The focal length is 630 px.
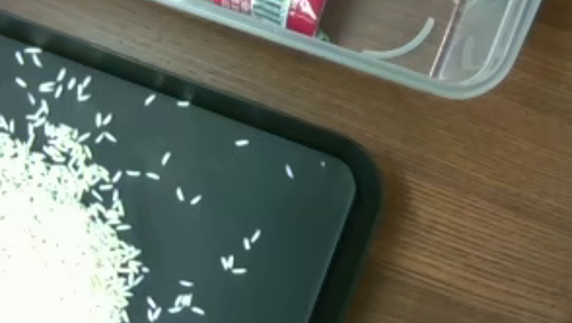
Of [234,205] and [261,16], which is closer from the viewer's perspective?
[261,16]

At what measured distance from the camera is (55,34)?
1.007 feet

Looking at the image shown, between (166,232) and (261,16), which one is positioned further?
(166,232)

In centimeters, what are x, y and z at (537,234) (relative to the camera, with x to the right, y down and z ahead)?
(12.4, 3.6, 29.5)

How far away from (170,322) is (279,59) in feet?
0.43

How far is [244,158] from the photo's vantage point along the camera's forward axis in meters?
0.30

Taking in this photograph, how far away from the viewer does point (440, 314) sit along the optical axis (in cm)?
30.0

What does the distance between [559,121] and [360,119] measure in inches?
3.86

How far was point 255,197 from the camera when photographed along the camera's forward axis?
11.87 inches

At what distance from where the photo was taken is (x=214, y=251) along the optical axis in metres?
0.30

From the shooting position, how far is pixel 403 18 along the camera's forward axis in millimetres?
297

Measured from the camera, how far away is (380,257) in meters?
0.30

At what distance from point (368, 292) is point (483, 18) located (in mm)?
139

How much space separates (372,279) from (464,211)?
0.181 feet

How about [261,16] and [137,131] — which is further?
[137,131]

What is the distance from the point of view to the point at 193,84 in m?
0.30

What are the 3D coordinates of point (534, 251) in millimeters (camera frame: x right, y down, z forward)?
(122, 45, 296)

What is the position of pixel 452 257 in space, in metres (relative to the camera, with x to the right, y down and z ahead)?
(0.081, 0.047, 0.299)

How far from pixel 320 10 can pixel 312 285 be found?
0.413 feet

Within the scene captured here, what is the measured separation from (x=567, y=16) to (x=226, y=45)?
16.5 cm

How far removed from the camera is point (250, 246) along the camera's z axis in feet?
0.99
